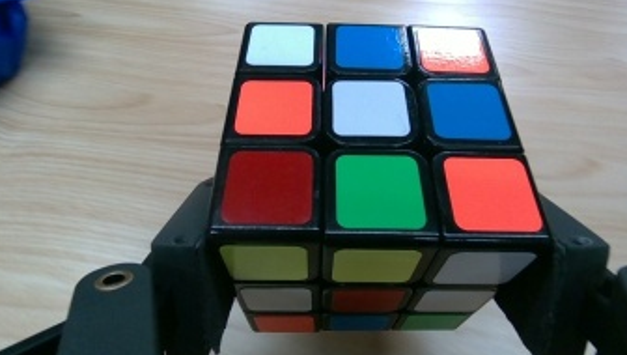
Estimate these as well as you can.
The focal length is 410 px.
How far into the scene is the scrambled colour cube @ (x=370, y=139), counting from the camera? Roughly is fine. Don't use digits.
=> eight centimetres
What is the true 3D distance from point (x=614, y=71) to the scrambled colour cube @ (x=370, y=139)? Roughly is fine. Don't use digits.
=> twenty centimetres
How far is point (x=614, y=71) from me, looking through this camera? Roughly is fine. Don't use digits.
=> twenty-one centimetres
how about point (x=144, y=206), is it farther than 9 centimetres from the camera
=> yes
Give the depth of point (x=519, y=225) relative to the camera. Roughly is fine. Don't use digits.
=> seven centimetres
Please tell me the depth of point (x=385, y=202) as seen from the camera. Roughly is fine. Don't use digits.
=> seven centimetres
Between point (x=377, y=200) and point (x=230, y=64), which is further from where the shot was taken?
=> point (x=230, y=64)
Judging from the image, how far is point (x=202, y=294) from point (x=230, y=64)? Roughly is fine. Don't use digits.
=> seventeen centimetres
